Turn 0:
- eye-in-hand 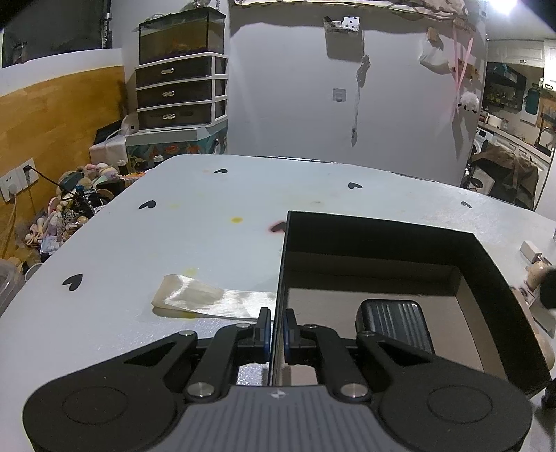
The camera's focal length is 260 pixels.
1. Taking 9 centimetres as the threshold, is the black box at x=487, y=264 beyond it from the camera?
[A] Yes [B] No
[A]
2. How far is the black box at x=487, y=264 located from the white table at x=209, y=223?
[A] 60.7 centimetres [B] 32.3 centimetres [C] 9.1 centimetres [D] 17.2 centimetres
[B]
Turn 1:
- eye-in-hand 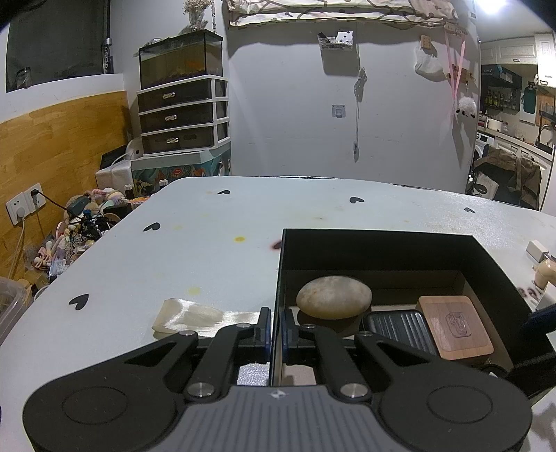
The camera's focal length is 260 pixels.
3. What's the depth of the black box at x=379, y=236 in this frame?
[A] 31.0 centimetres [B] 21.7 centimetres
[B]
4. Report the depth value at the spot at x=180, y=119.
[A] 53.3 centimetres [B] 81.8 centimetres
[B]
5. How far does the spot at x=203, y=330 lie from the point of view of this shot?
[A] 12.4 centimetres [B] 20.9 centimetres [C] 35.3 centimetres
[B]
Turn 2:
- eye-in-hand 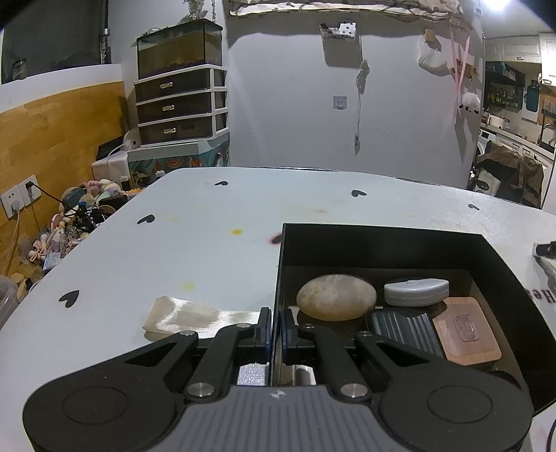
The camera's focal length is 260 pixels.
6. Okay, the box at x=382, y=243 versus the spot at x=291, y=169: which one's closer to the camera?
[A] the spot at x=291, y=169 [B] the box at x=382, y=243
[B]
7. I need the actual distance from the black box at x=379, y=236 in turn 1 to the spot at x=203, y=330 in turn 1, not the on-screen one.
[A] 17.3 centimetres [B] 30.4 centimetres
[A]
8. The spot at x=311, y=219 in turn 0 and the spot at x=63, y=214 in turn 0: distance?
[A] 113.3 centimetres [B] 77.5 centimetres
[B]
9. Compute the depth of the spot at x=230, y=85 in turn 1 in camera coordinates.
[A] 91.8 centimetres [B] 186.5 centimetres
[A]
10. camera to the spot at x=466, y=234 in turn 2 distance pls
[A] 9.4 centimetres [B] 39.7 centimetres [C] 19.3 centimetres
[C]
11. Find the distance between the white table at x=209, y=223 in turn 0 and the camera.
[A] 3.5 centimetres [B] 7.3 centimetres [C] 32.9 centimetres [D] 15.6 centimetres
[C]
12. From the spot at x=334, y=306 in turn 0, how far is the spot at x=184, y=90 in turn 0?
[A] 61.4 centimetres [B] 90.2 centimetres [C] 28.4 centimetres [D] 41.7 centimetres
[B]
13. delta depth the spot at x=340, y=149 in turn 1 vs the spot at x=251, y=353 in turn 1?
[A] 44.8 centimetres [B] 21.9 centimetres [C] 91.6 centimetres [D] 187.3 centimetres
[C]
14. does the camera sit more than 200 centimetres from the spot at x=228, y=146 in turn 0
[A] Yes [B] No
[B]
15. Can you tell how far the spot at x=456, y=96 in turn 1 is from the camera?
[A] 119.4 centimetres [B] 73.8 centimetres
[B]
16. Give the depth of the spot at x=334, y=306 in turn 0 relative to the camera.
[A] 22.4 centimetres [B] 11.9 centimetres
[A]
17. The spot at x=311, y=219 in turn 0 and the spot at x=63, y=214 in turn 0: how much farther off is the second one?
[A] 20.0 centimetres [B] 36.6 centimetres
[B]
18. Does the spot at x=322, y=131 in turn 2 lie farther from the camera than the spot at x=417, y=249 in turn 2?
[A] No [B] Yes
[B]
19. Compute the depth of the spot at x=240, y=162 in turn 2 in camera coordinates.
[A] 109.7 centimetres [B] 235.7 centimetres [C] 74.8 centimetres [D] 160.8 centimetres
[A]
